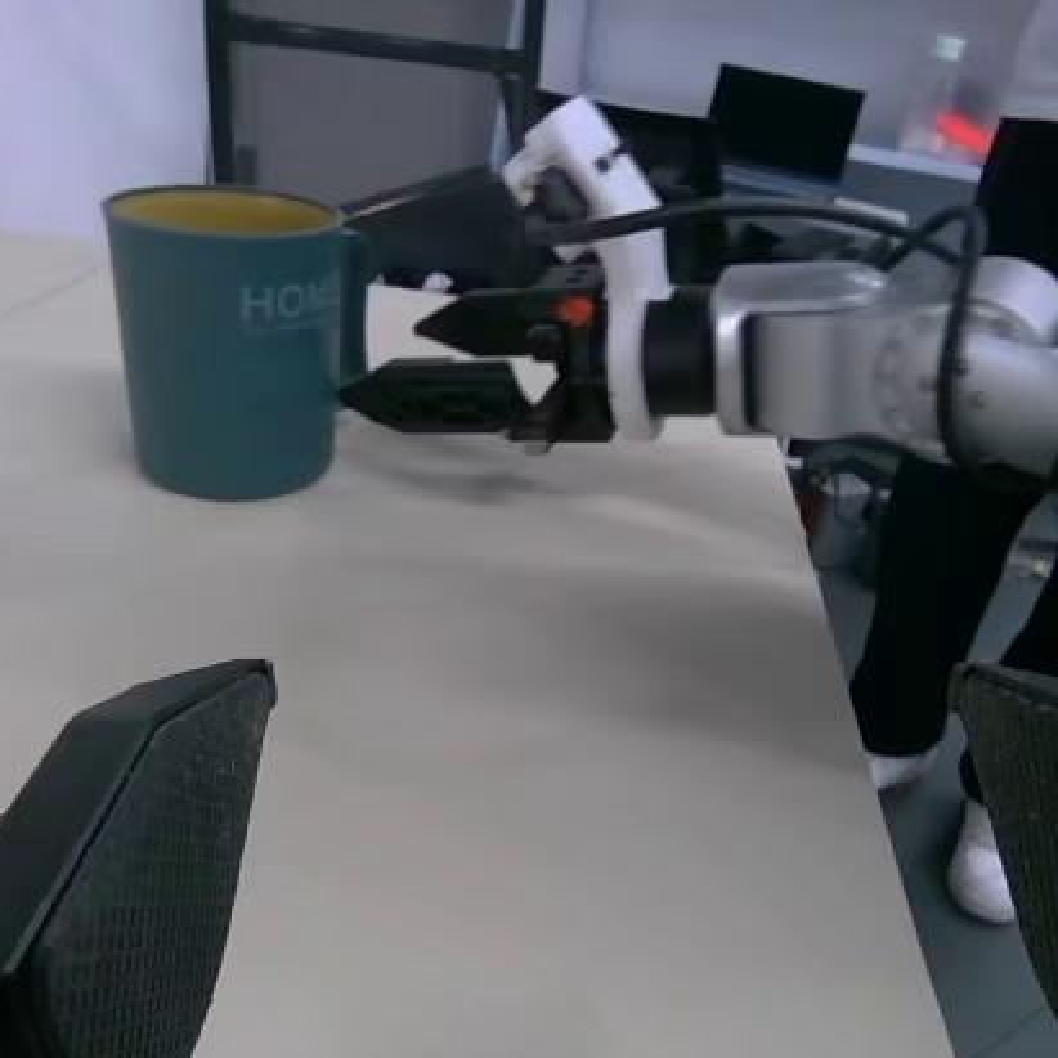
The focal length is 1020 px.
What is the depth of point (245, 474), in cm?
37.7
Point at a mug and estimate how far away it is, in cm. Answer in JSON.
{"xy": [235, 281], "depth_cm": 33.6}
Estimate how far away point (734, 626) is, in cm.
35.1
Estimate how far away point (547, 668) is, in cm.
31.4
